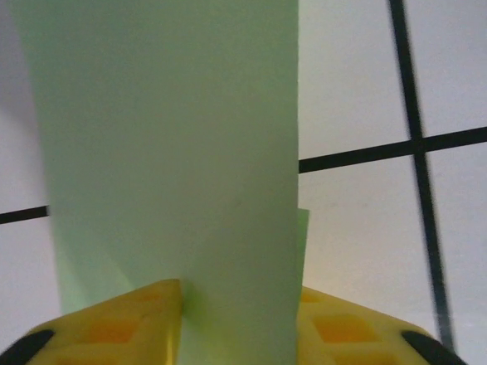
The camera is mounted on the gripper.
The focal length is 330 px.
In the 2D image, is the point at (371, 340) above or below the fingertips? below
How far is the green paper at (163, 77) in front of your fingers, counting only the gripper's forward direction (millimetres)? approx. 34 millimetres
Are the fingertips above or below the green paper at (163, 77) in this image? below
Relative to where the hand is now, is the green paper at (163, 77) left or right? left
